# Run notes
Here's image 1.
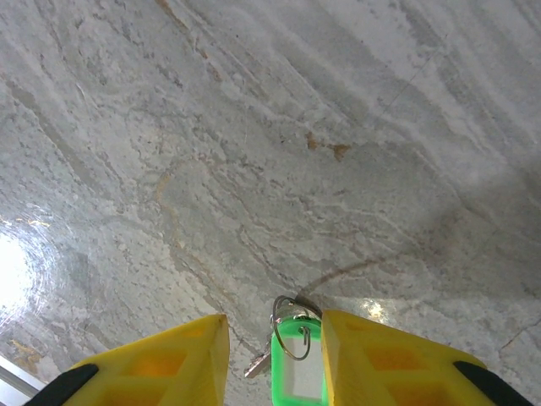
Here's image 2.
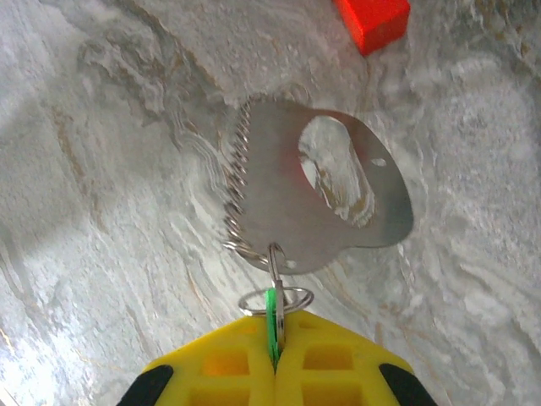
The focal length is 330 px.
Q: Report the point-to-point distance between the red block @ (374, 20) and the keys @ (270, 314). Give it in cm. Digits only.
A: 18.0
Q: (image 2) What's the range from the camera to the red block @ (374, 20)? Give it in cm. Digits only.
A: 18.8
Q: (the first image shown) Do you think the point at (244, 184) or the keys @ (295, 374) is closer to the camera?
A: point at (244, 184)
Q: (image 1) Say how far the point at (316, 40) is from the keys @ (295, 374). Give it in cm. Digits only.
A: 10.8
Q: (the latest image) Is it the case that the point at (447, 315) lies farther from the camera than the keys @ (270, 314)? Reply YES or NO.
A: YES
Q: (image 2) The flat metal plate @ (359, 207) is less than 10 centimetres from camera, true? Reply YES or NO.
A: NO
